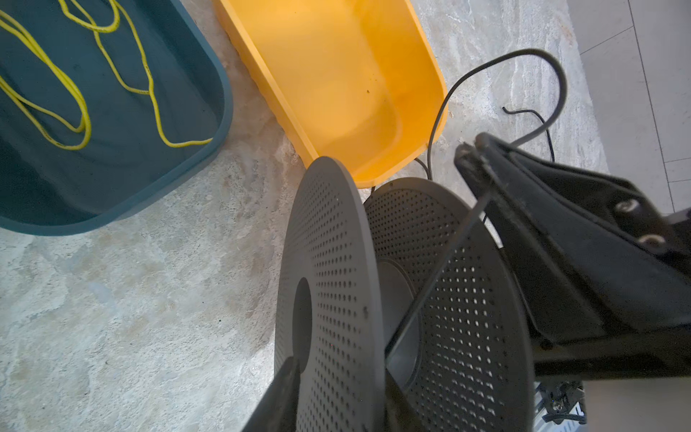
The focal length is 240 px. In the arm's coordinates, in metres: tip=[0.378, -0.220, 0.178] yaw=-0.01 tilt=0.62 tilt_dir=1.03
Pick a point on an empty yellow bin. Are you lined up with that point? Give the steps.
Empty yellow bin: pixel (437, 75)
Going straight down, the gripper lands at: (331, 370)
Gap right in the picture ≈ 0.147 m
Gap up in the picture ≈ 0.205 m
Picture right, in the arm's axes = (cos(yaw), sin(yaw)) = (cos(-0.01), sin(-0.01)) = (1.000, -0.010)
Picture up, in the arm's axes = (-sin(yaw), cos(yaw)) = (0.010, 1.000)
Move = gap right × picture right + gap up × picture up = 0.147 × (1.000, -0.010) + 0.205 × (0.010, 1.000) = (0.149, 0.204) m
New position = tip + move = (0.378, -0.220) + (0.149, 0.204) = (0.527, -0.016) m
Distance to move = √(0.149² + 0.204²) = 0.253 m
Lined up (within 0.02 m)? 0.253 ≥ 0.02, so no
